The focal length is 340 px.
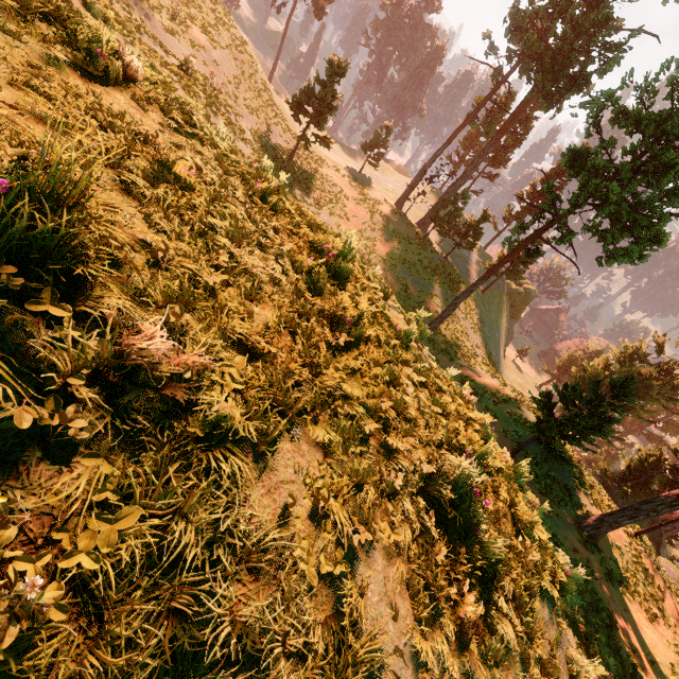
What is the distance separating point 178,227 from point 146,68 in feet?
10.2

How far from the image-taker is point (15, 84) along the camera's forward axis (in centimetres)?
217

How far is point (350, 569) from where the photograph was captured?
74.7 inches

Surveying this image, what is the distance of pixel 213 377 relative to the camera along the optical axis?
175 centimetres

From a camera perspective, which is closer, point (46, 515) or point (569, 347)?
point (46, 515)

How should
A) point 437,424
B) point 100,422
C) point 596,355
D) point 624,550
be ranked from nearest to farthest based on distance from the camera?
1. point 100,422
2. point 437,424
3. point 624,550
4. point 596,355

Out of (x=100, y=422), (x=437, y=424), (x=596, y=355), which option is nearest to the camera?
(x=100, y=422)

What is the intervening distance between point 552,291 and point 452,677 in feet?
303

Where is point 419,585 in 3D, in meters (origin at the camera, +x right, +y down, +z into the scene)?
(0.62, 1.89, 2.62)

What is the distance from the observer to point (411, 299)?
2895 centimetres

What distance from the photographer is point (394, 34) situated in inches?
2923

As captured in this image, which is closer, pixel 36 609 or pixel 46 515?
pixel 36 609

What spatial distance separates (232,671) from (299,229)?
4.28 meters

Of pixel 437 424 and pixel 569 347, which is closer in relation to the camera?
pixel 437 424

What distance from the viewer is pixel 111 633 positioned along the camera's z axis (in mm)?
1089

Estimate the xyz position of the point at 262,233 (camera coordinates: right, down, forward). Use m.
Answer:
(-0.75, -1.03, 3.31)

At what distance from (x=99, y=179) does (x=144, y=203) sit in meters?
0.27

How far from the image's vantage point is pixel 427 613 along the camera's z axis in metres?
2.53

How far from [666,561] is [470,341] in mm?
19011

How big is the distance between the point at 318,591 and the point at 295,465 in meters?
0.62

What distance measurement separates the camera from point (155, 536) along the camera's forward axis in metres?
1.28

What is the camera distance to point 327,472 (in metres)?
2.18

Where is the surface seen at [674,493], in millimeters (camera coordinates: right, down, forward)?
(12447, 5740, 12625)
